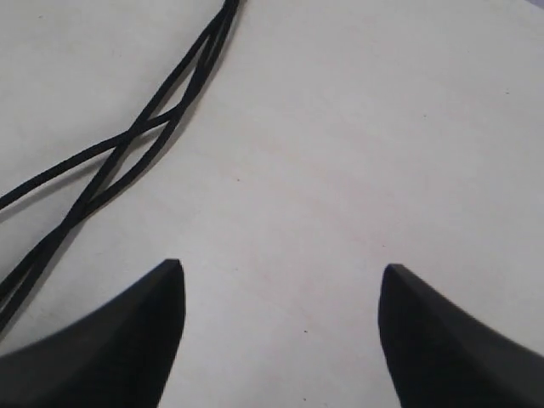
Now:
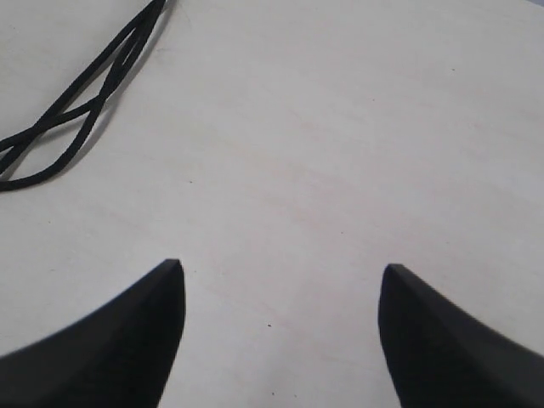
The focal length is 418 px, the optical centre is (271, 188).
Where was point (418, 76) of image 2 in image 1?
[467, 97]
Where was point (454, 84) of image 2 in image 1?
[502, 107]
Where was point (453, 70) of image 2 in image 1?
[502, 93]
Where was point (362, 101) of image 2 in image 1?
[409, 116]
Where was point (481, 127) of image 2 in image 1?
[527, 154]
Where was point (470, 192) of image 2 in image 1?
[513, 218]
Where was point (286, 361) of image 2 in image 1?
[320, 369]
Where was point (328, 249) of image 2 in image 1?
[367, 261]
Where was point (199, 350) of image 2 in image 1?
[235, 348]
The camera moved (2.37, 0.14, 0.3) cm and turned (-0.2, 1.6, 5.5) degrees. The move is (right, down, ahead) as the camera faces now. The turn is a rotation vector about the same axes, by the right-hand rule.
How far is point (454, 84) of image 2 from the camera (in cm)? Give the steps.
Same point in image 1: (502, 107)
Lens distortion: small
Without the rotation = (502, 107) rotated by (0.2, -1.6, -5.5) degrees = (478, 86)
Disparity in x = 478 − 454 = 24 px
Pixels from centre = 478 − 271 = 207 px
Depth = (focal length × move right − pixels from centre × move ahead) ÷ disparity = (418 × 2.37 − 207 × 0.3) ÷ 24 = (990.66 − 62.1) ÷ 24 = 928.56 ÷ 24 = 38.7 cm
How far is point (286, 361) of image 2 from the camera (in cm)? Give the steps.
Same point in image 1: (320, 369)
Lens distortion: small
Without the rotation = (320, 369) rotated by (0.2, -1.6, -5.5) degrees = (325, 362)
Disparity in x = 325 − 286 = 39 px
Pixels from centre = 325 − 271 = 54 px
Depth = (focal length × move right − pixels from centre × move ahead) ÷ disparity = (418 × 2.37 − 54 × 0.3) ÷ 39 = (990.66 − 16.2) ÷ 39 = 974.46 ÷ 39 = 25.0 cm
